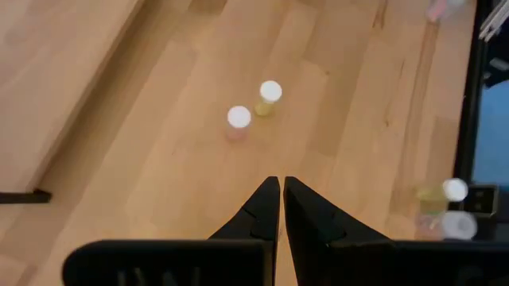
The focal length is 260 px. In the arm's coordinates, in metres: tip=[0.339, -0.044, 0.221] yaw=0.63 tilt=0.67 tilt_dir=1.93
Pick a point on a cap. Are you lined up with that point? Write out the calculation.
Cap: at (239, 114)
Going straight down, the gripper lands at: (227, 213)
Error right in the picture ~ 0.003 m
Error up in the picture ~ 0.106 m
Picture right, in the arm's axes = (cos(yaw), sin(yaw)) = (cos(0.63), sin(0.63)) = (0.808, 0.589)
Picture up, in the arm's axes = (-sin(yaw), cos(yaw)) = (-0.589, 0.808)
Move = error right * picture right + error up * picture up = 0.003 * (0.808, 0.589) + 0.106 * (-0.589, 0.808) = (-0.060, 0.087) m
Target = tip + move = (0.339, -0.044) + (-0.060, 0.087) = (0.279, 0.043) m
Length of the move = sqrt((-0.060)**2 + 0.087**2) = 0.106 m
Lined up (within 0.02 m)? 0.106 >= 0.02, so no
